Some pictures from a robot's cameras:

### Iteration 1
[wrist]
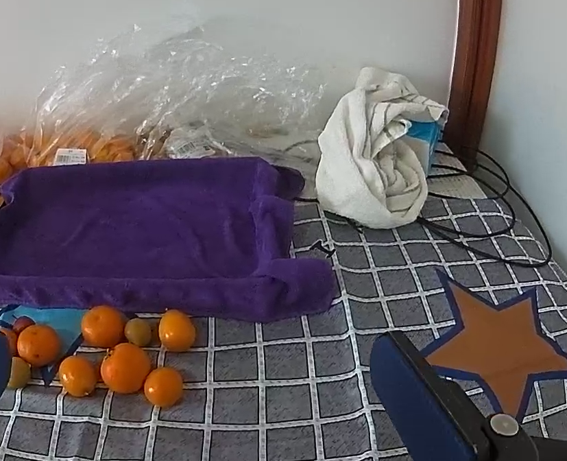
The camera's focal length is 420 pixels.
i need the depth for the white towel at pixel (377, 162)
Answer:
Depth: 0.48 metres.
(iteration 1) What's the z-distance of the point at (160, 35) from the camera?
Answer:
I'd estimate 0.55 metres.
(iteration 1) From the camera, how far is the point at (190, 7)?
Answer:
Maybe 0.53 metres.

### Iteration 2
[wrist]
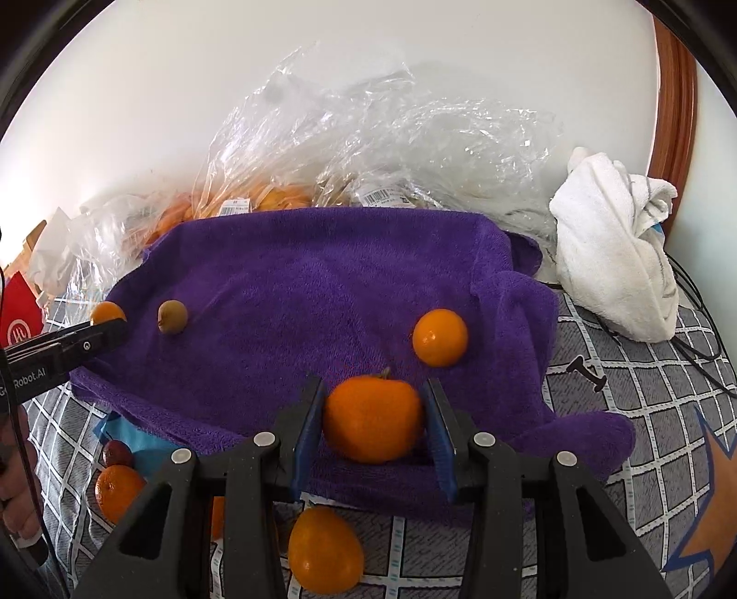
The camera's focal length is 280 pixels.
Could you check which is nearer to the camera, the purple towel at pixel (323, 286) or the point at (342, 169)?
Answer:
The purple towel at pixel (323, 286) is the nearer one.
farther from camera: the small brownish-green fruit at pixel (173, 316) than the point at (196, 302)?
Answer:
No
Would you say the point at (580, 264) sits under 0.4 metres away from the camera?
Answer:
Yes
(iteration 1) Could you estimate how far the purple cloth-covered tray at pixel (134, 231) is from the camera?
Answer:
It's about 0.46 metres away.

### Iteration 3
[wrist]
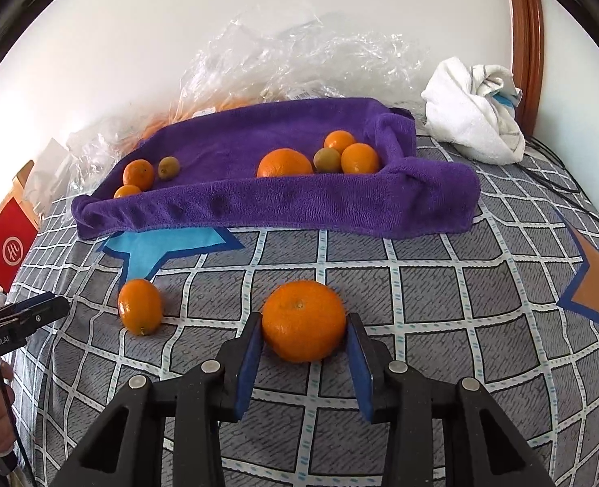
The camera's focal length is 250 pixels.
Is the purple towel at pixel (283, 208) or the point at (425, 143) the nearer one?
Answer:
It's the purple towel at pixel (283, 208).
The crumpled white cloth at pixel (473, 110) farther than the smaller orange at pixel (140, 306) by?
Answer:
About 0.06 metres.
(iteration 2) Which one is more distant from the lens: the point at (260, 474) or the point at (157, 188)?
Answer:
The point at (157, 188) is the more distant one.
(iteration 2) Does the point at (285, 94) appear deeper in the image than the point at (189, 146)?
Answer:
No
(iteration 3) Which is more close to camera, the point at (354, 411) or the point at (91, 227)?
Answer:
That would be the point at (354, 411).
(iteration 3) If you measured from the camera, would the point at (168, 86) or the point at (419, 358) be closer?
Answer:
The point at (419, 358) is nearer.
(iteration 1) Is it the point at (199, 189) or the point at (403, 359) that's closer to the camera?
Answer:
I'd say the point at (403, 359).
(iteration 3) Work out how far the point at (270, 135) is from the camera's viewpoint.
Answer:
0.29 metres from the camera.
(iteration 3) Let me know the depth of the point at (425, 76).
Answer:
About 0.30 metres.
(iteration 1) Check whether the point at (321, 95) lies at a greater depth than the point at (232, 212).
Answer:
Yes
